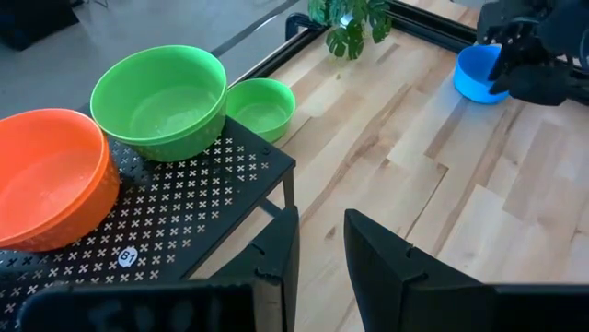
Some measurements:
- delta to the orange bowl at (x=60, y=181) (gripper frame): 22.0 centimeters left, then 4.4 centimeters down, then 14.4 centimeters forward
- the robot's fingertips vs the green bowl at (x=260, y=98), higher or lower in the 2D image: lower
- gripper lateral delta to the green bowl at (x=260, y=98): 7.5 centimeters left
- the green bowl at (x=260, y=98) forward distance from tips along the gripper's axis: 43.8 centimeters
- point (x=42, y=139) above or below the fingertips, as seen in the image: above
